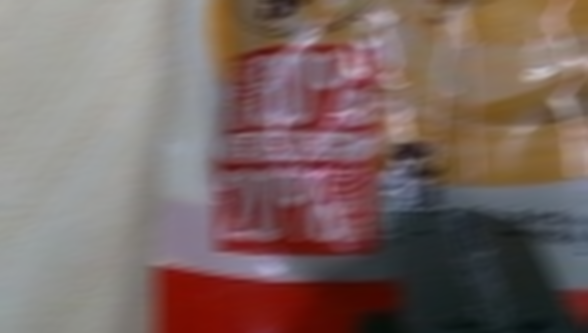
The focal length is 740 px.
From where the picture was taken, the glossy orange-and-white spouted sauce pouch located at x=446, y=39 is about 4.2 inches away.
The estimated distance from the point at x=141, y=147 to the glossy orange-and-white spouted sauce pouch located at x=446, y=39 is 2.0 inches.
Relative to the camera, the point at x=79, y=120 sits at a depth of 4.7 inches.
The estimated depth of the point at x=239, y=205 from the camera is 4.2 inches.
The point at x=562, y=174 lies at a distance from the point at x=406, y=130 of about 0.9 inches.
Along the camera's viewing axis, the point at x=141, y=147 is 4.7 inches out.
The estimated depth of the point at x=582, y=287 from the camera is 3.7 inches.
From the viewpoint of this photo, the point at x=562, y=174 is 4.1 inches away.
